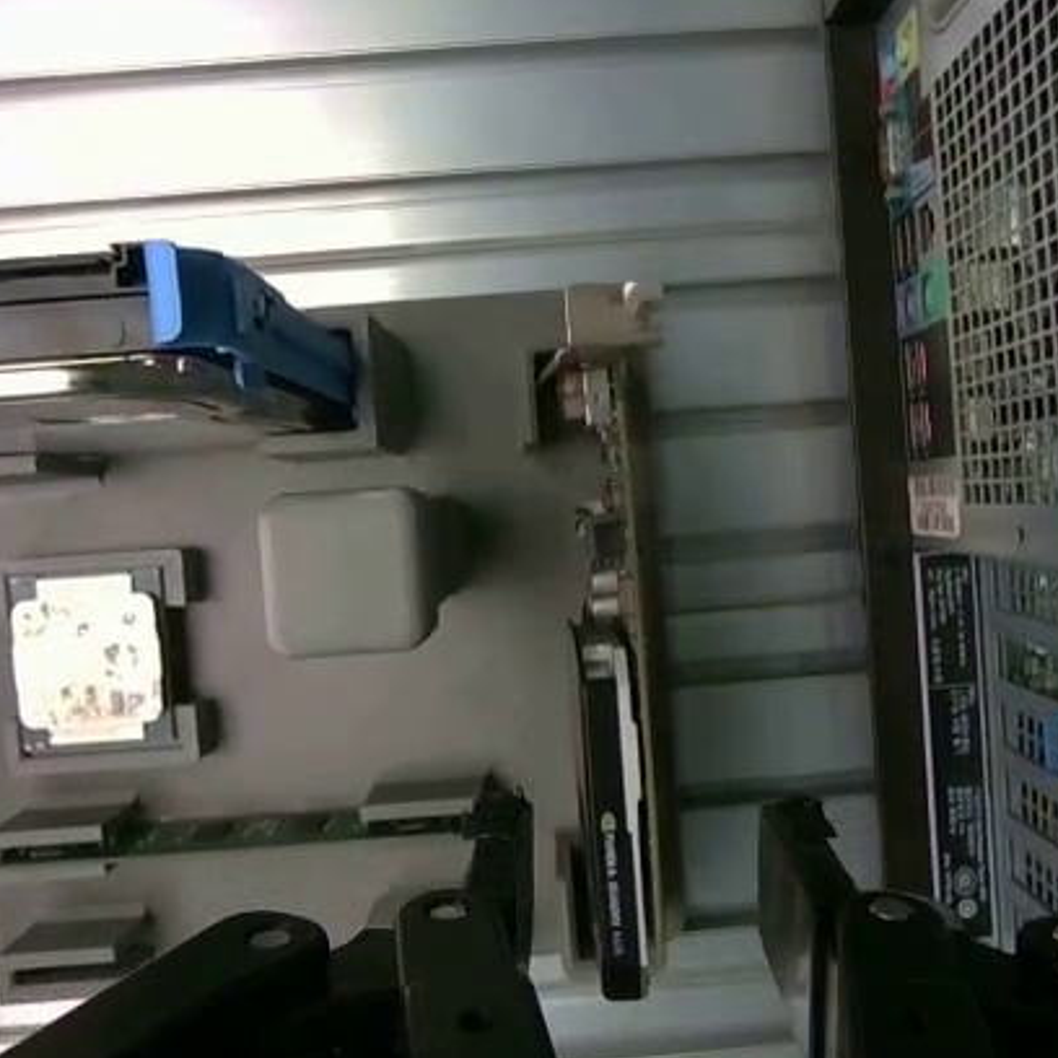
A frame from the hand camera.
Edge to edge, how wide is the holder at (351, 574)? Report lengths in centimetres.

around 2.9 cm

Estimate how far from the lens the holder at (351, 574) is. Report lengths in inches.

around 7.0 in

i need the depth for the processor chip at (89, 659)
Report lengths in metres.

around 0.302 m

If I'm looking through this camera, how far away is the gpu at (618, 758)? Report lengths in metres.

around 0.245 m

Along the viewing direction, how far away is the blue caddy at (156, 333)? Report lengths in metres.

around 0.159 m

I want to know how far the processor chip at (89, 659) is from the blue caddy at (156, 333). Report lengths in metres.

around 0.180 m

